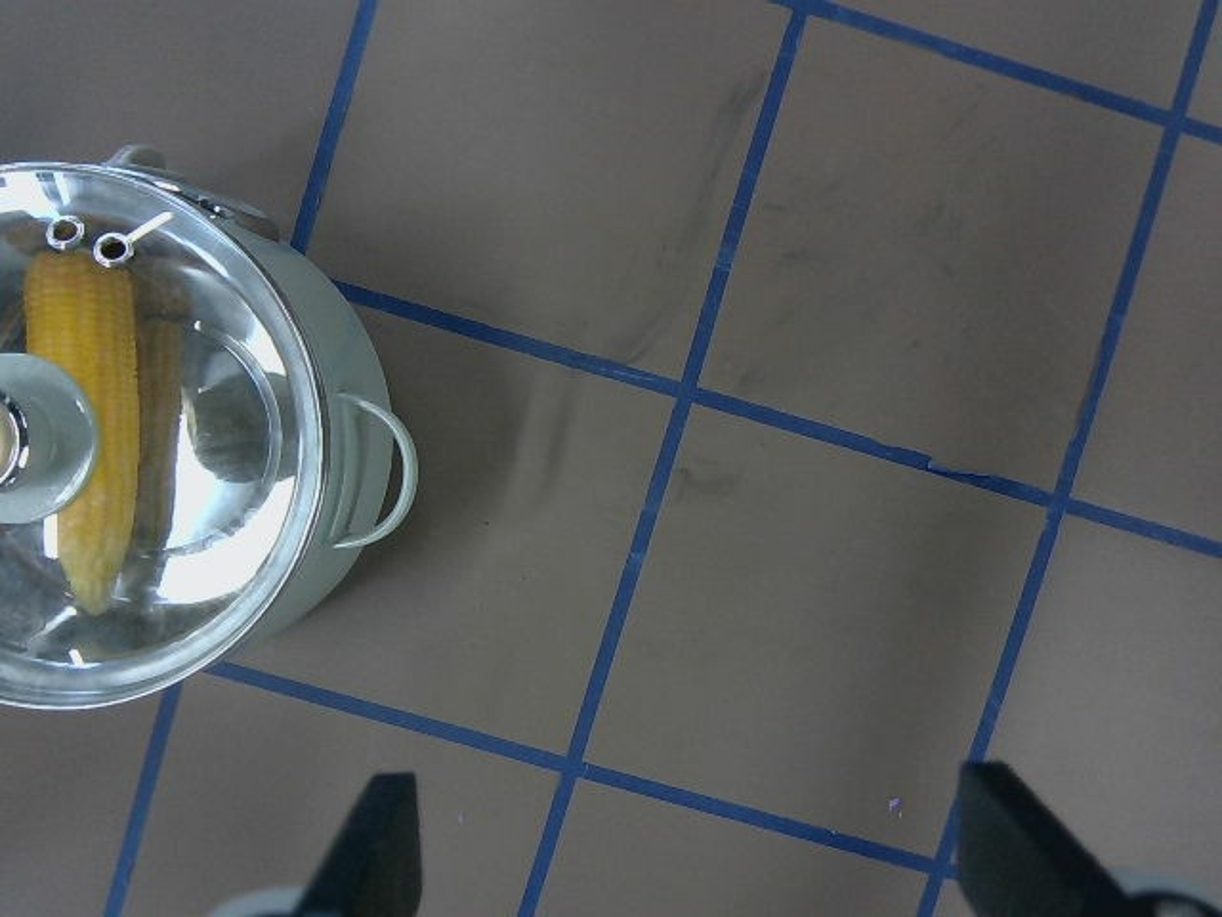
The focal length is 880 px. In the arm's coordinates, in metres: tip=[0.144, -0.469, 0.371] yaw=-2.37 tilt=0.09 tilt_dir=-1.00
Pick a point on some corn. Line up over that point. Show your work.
Corn: pixel (79, 300)
Spot straight below the gripper: (627, 553)
Offset right in the picture ≈ -0.256 m
Offset up in the picture ≈ 0.136 m
Picture right, in the arm's axes = (cos(yaw), sin(yaw)) = (cos(-2.37), sin(-2.37)) = (-0.717, -0.697)
Picture up, in the arm's axes = (-sin(yaw), cos(yaw)) = (0.697, -0.717)
Move = offset right × picture right + offset up × picture up = -0.256 × (-0.717, -0.697) + 0.136 × (0.697, -0.717) = (0.278, 0.081) m
New position = tip + move = (0.144, -0.469) + (0.278, 0.081) = (0.422, -0.388) m
Distance to move = √(0.278² + 0.081²) = 0.290 m
Lined up before moving (within 0.02 m)? 0.290 ≥ 0.02, so no
